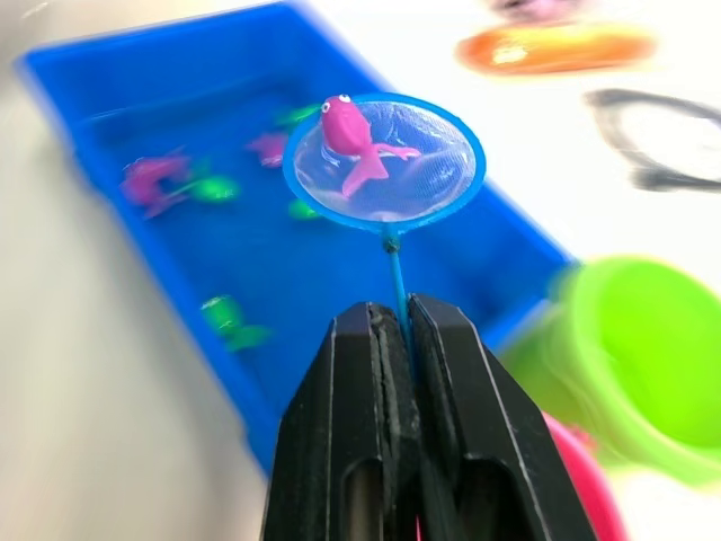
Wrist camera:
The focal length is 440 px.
| the spot at column 163, row 395 camera depth | 22.9cm. |
| depth to the spot at column 429, row 154 | 16.8cm. |
| the spot at column 76, row 139 distance from viewpoint | 24.7cm. |
